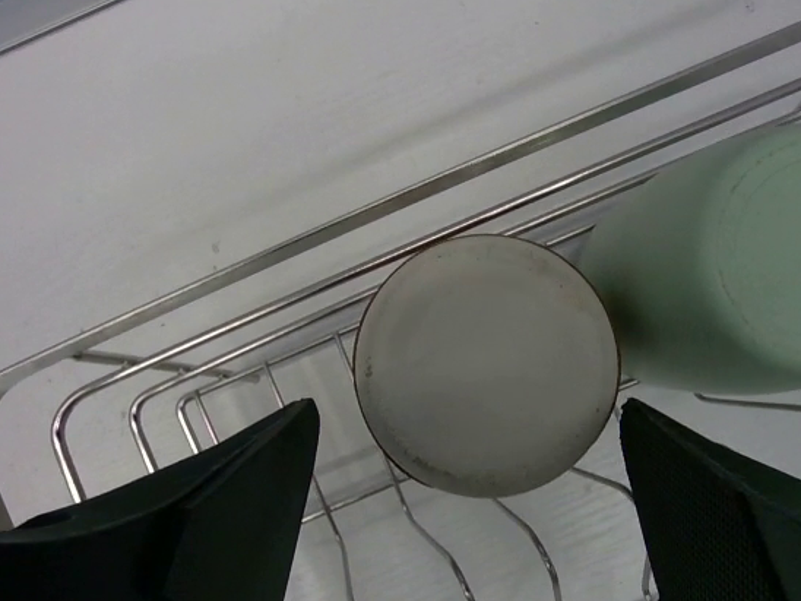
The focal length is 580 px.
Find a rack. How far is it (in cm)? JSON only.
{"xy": [252, 363], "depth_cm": 25.3}
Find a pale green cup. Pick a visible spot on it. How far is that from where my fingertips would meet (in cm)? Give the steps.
Where the fingertips would meet: pixel (465, 398), depth ≈ 14.9 cm
Pale green cup: pixel (762, 268), depth ≈ 11.9 cm
Forward = object depth - fingertip depth = 11.9 - 14.9 = -3.0 cm
Right of the fingertips ≈ 6.2 cm
Down from the fingertips ≈ -3.1 cm
Distance = √(forward² + right² + down²) = √((-3.0)² + 6.2² + (-3.1)²) = 7.6 cm
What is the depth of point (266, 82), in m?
0.25
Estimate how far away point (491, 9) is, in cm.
24.7
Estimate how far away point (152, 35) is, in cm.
25.0
